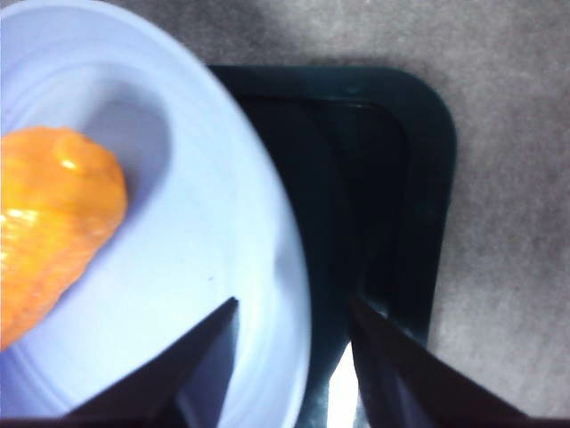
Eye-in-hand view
- Which one is less deep in the scene, the corn seen at (x=50, y=241) or pixel (x=423, y=404)?
- Pixel (x=423, y=404).
- Distance of pixel (x=524, y=381) from the lens? In mm, please.
- Around 123 millimetres.
- Calculate the distance from the corn seen at (x=50, y=241) to pixel (x=356, y=382). In mm, please.
- Around 114 millimetres.
- I want to know how far pixel (x=440, y=88) is from the camera. In mm, please.
- Around 120 millimetres.
- What's the distance to pixel (x=517, y=208) from the camera position? In mm, please.
- Around 118 millimetres.
